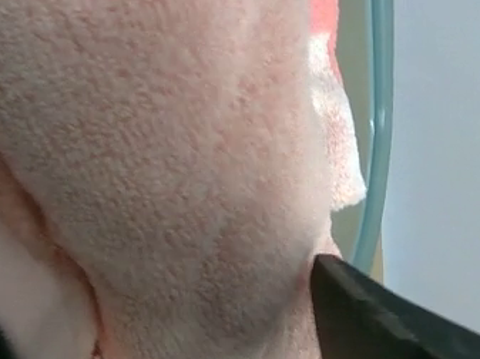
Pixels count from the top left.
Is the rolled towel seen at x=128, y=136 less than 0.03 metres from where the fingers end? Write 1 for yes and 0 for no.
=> 0
